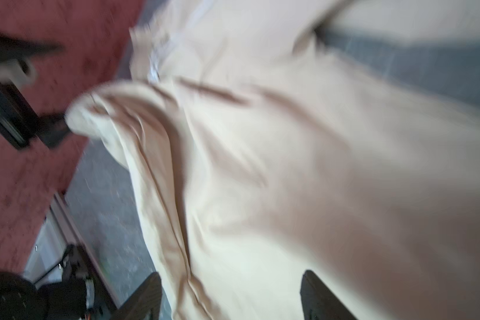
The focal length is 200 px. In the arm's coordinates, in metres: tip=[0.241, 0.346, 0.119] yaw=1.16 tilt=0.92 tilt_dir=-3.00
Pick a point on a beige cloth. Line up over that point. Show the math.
Beige cloth: pixel (295, 166)
Going straight down, the gripper lands at: (292, 257)
Gap right in the image ~ 0.010 m
Gap up in the image ~ 0.080 m
Image right, in the arm's axes = (cos(yaw), sin(yaw)) = (cos(1.16), sin(1.16)) = (0.399, 0.917)
Image up, in the arm's axes = (-sin(yaw), cos(yaw)) = (-0.917, 0.399)
Move = gap right * image right + gap up * image up = 0.010 * (0.399, 0.917) + 0.080 * (-0.917, 0.399) = (-0.069, 0.041) m
New position = tip + move = (0.241, 0.346) + (-0.069, 0.041) = (0.172, 0.387) m
Length of the move = sqrt((-0.069)**2 + 0.041**2) = 0.080 m
Already lined up (within 0.02 m)? 0.080 >= 0.02, so no
